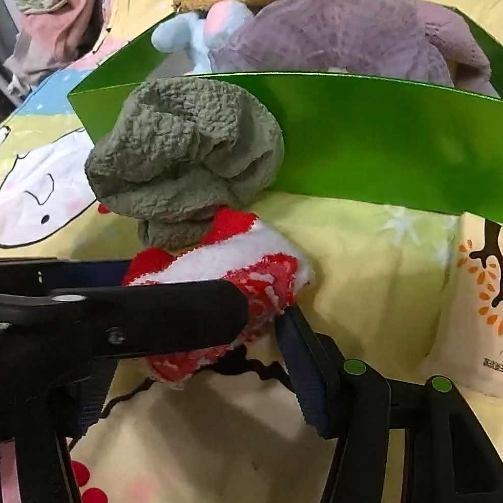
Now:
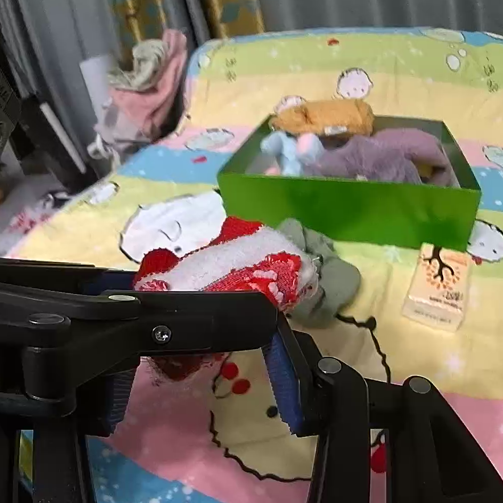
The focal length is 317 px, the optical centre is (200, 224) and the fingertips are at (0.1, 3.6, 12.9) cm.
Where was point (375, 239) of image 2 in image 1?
[366, 195]
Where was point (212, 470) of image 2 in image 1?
out of view
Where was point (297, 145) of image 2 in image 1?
[207, 24]
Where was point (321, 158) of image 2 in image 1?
[243, 33]
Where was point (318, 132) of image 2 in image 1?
out of view
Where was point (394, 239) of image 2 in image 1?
[402, 196]
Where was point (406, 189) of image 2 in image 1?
[430, 98]
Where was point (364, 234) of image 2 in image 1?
[342, 183]
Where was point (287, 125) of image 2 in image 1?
out of view
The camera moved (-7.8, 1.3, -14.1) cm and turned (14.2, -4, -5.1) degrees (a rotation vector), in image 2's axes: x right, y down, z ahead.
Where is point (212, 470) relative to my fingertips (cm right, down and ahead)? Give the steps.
Match in image 1: out of view, so can't triangulate
Estimated depth ≈ 14.5 cm
Right of the camera ≈ 0.7 cm
Down from the camera ≈ 14.5 cm
From the fingertips = (right, down, depth) - fingertips = (0.7, 14.5, 14.5) - (0.1, 3.6, 12.9) = (0.6, 10.9, 1.6) cm
Is that point where the fingertips would close? no
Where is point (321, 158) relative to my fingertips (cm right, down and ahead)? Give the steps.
Match in image 1: (243, 33)
Lens distortion: too large to triangulate
Estimated depth ≈ 26.8 cm
Right of the camera ≈ 10.9 cm
Down from the camera ≈ -6.0 cm
From the fingertips = (right, down, depth) - fingertips = (10.9, -6.0, 26.8) - (0.1, 3.6, 12.9) = (10.8, -9.6, 13.9) cm
Is that point where the fingertips would close? no
